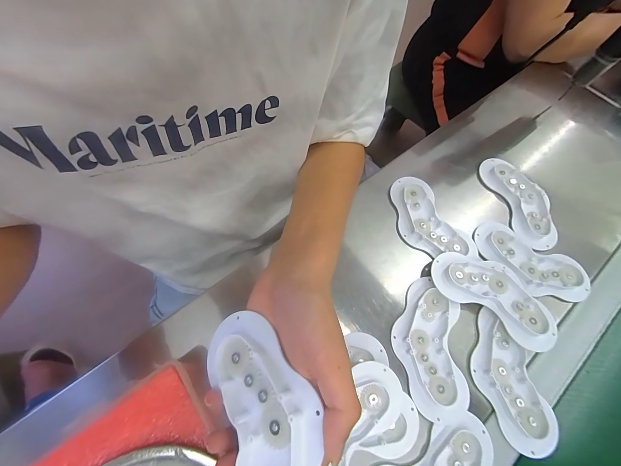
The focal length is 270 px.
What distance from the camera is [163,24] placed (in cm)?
15.2

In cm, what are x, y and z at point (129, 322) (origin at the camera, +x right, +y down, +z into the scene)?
(-53.1, 26.3, 80.7)

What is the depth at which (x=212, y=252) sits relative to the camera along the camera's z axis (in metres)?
0.410

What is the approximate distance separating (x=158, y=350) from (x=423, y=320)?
0.410m

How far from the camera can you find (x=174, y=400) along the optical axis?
23.0 centimetres

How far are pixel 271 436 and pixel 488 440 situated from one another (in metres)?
0.249

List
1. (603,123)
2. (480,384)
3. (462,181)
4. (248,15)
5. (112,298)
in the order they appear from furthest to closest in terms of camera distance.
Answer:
(112,298) > (603,123) > (462,181) > (480,384) > (248,15)

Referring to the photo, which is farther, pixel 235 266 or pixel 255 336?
pixel 235 266

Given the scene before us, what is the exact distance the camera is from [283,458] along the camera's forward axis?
0.166 metres

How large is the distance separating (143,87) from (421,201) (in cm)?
33.9

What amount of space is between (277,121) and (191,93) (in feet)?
0.299

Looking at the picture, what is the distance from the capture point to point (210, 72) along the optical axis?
188 millimetres

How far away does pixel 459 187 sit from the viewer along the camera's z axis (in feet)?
1.359

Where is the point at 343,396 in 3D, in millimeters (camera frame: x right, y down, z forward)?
(19, 94, 158)

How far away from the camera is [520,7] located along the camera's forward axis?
494 millimetres

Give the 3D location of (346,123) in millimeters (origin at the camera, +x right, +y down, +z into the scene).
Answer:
(38, -116, 293)

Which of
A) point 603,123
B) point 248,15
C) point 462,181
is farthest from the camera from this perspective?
point 603,123

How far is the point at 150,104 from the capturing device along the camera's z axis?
0.189 meters

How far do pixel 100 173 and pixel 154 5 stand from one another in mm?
141

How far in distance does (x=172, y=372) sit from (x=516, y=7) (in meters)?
0.772

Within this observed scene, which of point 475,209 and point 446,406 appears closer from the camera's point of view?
point 446,406

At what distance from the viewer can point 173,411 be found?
0.745ft

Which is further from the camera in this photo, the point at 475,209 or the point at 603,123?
the point at 603,123
